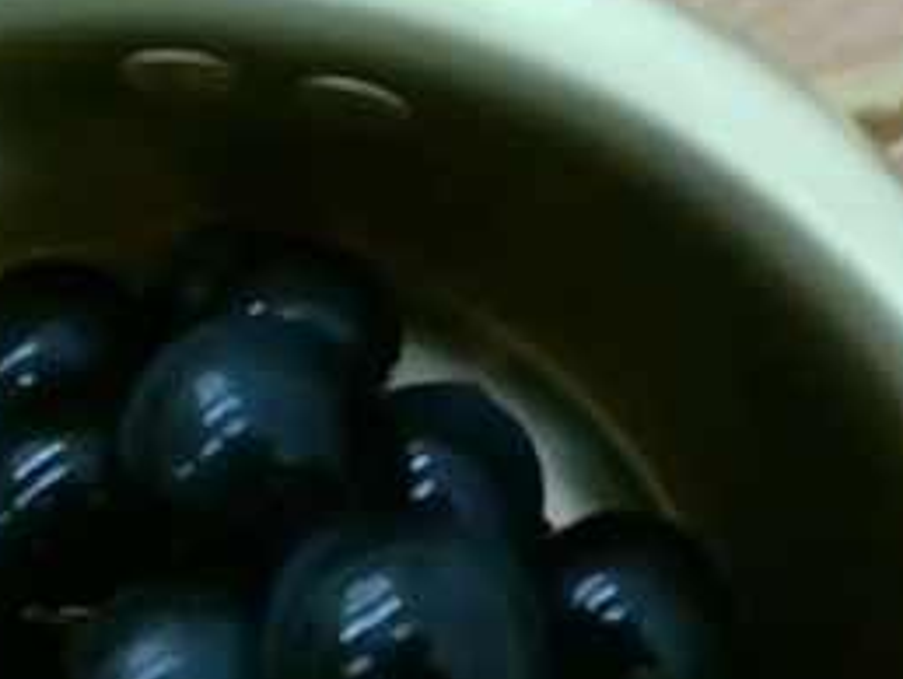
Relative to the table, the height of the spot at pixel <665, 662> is 2.2 inches.
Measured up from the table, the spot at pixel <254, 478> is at 2.4 inches.
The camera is 6.6 inches above the table.
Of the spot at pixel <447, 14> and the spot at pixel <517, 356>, the spot at pixel <517, 356> is lower.
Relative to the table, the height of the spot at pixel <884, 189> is 2.9 inches.
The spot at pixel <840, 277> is 2.8 inches above the table.
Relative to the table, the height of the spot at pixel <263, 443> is 2.4 inches.
